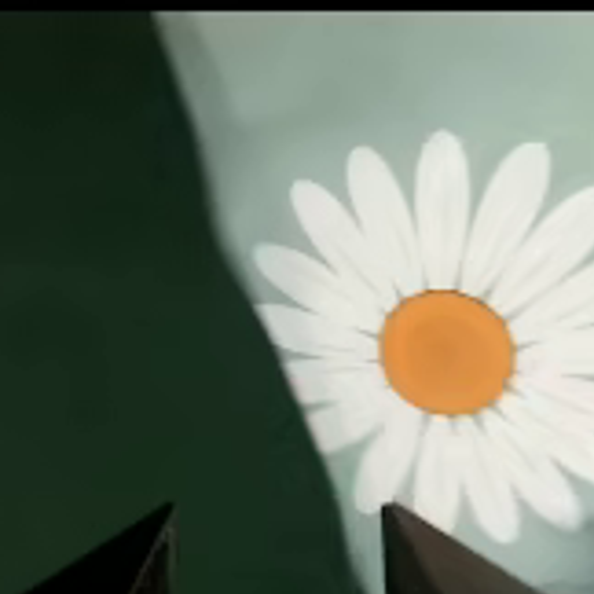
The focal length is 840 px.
Taking the point at 489,214 as the reference, the point at 5,108 is farther away by 3.5 centimeters.
Looking through the camera, the point at 588,368 is about 22.2 centimeters away.
From where the picture was taken, the point at 423,207 is about 22.3 centimeters away.
From where the picture was taken, the point at 434,449 is about 24.5 centimeters away.
The depth of the point at 247,104 is 23.1 centimeters.
The estimated depth of the point at 368,185 from the camera is 22.6 centimeters.
